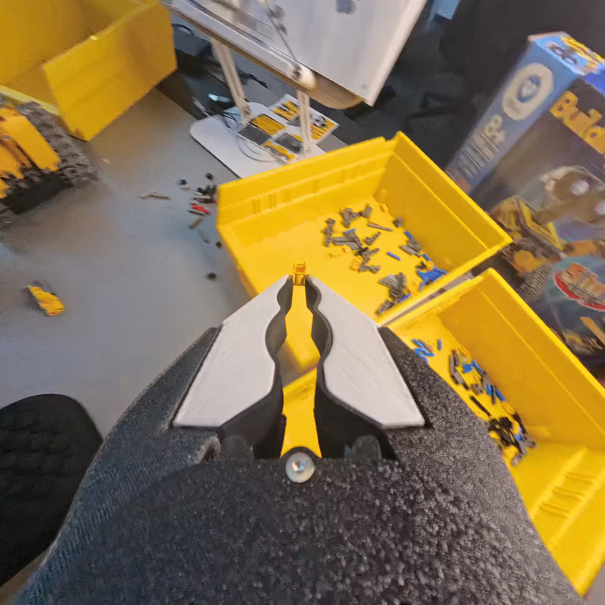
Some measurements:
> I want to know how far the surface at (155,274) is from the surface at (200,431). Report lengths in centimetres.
32.5 cm
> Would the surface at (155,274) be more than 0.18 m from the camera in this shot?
yep
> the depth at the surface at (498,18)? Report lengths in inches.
55.2 in
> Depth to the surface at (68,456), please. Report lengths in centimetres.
22.8 cm
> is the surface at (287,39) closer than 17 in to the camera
yep
